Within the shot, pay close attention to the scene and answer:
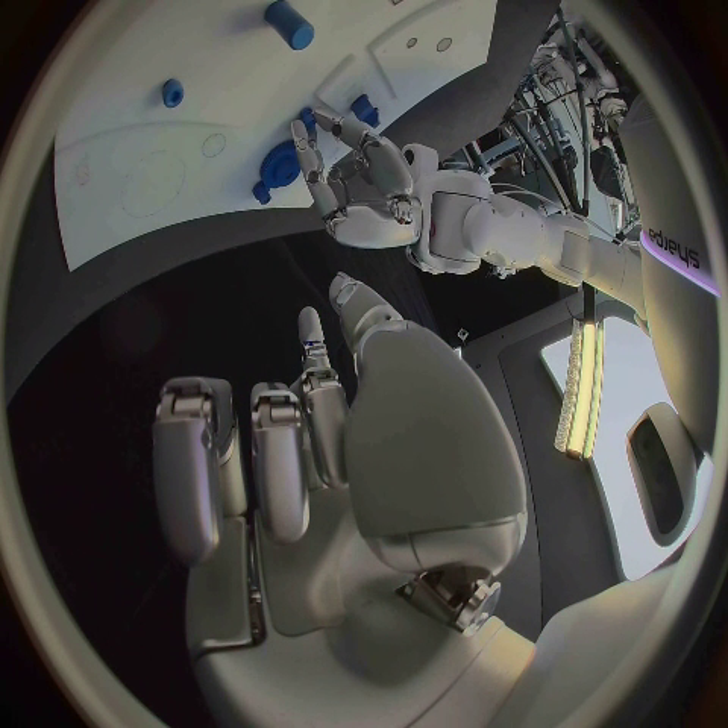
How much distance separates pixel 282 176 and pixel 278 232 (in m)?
0.202

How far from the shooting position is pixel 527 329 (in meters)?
2.122

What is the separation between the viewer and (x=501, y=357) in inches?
88.66

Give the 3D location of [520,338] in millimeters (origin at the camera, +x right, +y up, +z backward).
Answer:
(2090, 254, -2138)

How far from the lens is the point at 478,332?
2639mm

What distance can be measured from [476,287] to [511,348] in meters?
0.779

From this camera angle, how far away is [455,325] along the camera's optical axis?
8.897ft

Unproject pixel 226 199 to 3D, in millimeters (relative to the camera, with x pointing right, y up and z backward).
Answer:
(-163, 163, -190)

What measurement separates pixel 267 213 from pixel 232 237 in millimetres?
67

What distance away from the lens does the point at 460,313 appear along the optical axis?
2592mm

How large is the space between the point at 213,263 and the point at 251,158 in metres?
0.176

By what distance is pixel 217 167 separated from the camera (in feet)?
0.457

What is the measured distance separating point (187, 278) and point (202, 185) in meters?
0.147

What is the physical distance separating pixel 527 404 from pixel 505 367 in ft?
1.600

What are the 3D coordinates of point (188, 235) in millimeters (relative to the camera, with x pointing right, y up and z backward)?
(-218, 131, -187)

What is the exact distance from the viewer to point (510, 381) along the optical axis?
6.646 ft

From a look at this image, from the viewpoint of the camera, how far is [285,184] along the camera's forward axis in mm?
217

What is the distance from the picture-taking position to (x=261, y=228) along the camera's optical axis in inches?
12.61
